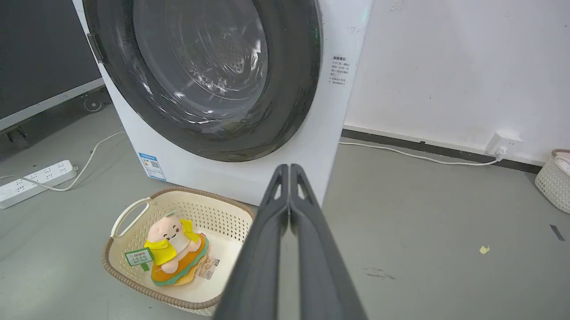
### Please tell me the depth of the cream basket at <220, 217> as seen from the camera.
1: 114.4 cm
2: 58.8 cm
3: 30.3 cm
2

### Quick check: the plush toy wider than 22 cm?
1: No
2: Yes
1

### closest to cam between the plush toy and the power strip?
1: the plush toy
2: the power strip
1

